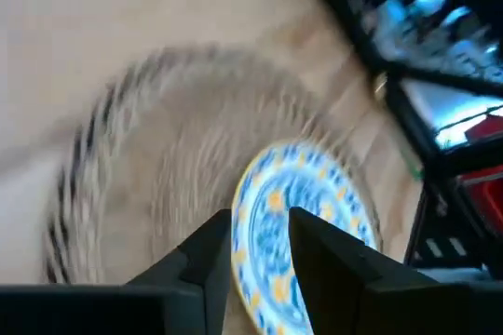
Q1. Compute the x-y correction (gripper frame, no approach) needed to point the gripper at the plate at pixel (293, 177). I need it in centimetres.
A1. right 5.1, then down 5.7

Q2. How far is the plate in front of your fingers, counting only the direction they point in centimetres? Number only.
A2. 19.3

